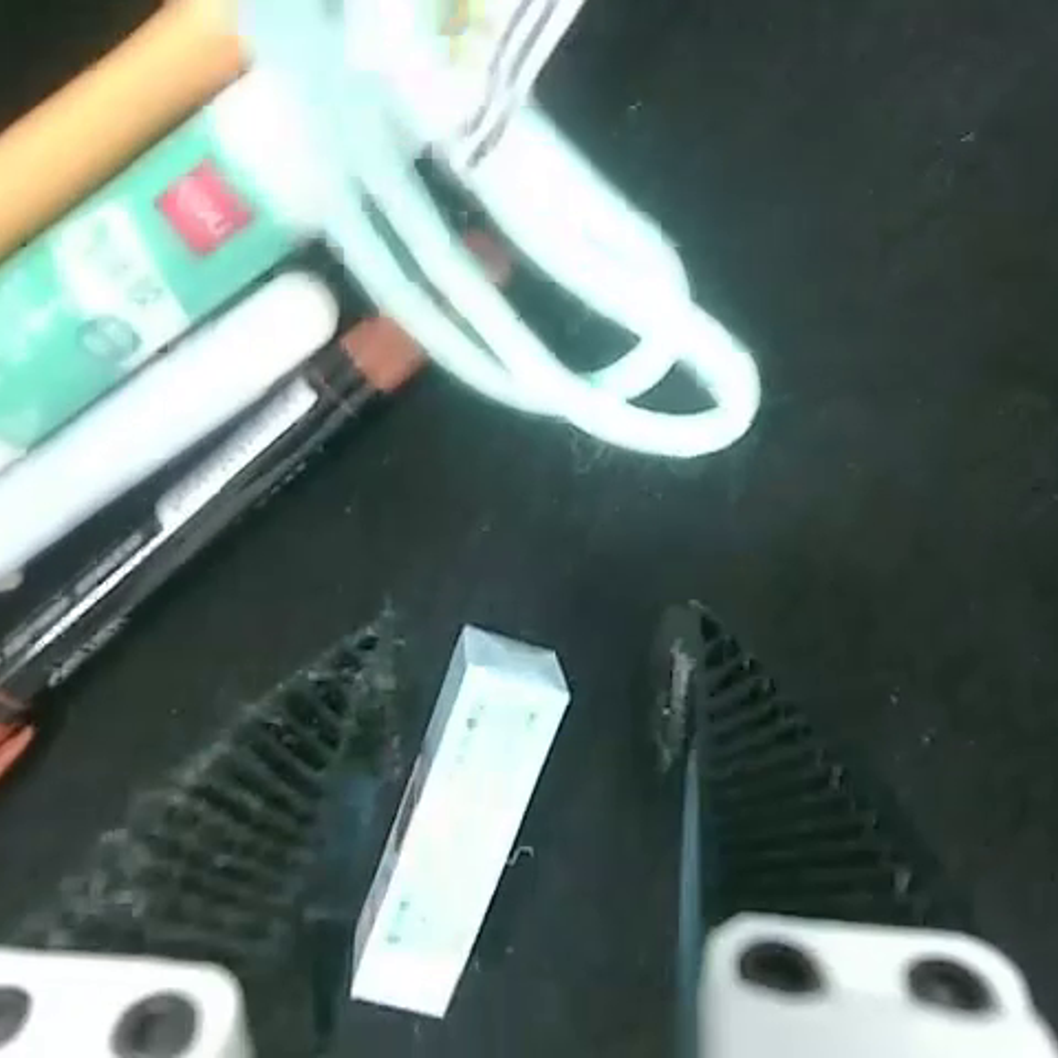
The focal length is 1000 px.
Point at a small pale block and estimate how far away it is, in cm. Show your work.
Location: (461, 816)
Edges: (393, 1009), (524, 642)
Span in the image = √((524 - 393)² + (1009 - 642)²) = 390 px
Physical span ≈ 6.1 cm
Distance = focal length · physical span / span in the image = 1000 · 6.1 / 390 = 15.6 cm
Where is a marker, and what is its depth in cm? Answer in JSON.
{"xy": [80, 474], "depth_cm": 13.6}
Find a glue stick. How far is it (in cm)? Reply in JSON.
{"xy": [58, 309], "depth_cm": 12.5}
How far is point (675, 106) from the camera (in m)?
0.14
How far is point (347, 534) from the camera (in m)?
0.15
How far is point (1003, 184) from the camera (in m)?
0.14
